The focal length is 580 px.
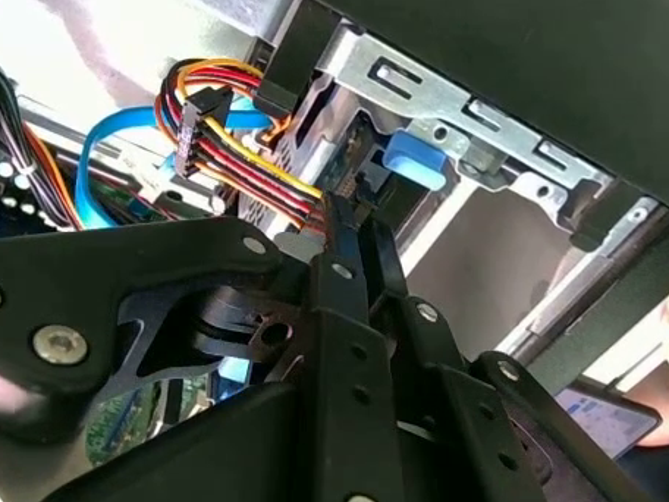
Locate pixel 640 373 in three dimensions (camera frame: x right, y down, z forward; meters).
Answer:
(0.238, 0.096, 0.458)

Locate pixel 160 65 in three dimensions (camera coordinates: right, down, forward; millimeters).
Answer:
(-86, -92, 286)

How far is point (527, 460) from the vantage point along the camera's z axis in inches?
3.58

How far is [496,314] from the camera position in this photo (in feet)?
0.695

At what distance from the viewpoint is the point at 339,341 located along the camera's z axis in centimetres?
9.5

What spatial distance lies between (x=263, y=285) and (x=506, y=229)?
0.148 metres

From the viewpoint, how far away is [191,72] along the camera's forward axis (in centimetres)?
16.7

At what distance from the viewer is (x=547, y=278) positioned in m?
0.183

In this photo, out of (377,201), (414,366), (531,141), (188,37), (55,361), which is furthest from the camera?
(188,37)

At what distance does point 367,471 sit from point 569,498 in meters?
0.052

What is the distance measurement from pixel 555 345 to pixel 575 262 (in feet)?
0.085

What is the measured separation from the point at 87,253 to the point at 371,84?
72 mm

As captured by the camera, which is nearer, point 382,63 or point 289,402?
point 289,402

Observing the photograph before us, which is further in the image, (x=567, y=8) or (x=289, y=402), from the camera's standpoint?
(x=567, y=8)

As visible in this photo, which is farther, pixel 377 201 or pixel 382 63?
pixel 377 201

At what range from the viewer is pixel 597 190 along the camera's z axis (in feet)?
0.506

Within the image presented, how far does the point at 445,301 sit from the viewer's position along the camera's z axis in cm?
26.0

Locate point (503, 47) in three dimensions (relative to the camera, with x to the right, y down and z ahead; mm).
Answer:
(35, -42, 124)

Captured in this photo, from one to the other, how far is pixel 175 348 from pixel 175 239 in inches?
0.93

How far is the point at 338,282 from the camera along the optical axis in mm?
120

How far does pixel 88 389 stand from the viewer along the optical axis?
0.068 metres

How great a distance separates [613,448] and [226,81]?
1.546ft

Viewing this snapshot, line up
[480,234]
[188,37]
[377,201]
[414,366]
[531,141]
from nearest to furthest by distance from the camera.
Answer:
[414,366], [531,141], [377,201], [480,234], [188,37]
